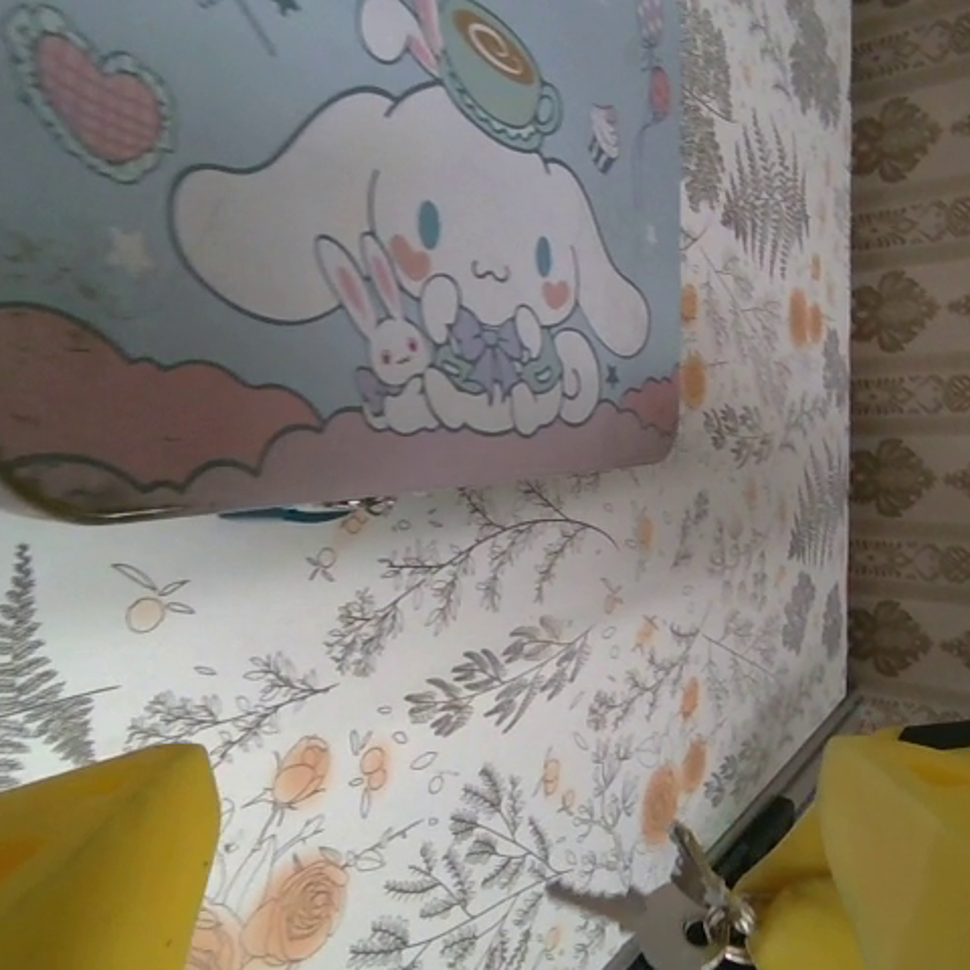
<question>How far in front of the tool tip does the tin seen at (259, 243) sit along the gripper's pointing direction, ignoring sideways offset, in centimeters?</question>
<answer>I'd say 4.4 cm.</answer>
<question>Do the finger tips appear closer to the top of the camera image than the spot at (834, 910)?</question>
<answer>Yes.</answer>
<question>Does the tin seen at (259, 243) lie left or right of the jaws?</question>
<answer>Should be left.</answer>
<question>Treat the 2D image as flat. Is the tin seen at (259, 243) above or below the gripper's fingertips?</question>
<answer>The tin seen at (259, 243) appears above the gripper's fingertips in the 2D image.</answer>
